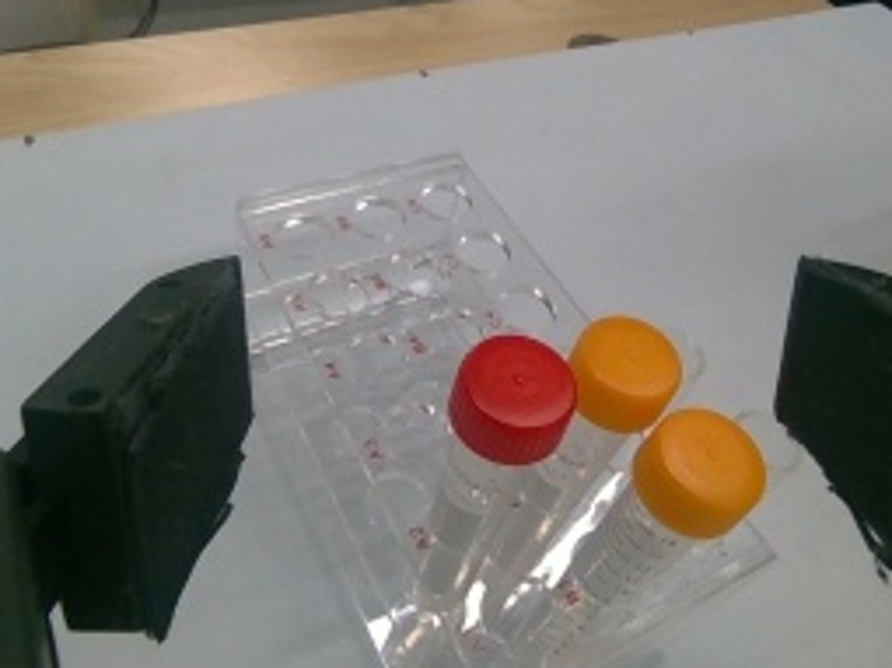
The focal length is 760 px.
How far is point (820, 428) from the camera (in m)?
0.097
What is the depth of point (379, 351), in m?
0.200
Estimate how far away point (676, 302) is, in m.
0.328
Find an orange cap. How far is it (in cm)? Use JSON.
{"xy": [697, 459], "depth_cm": 13.0}
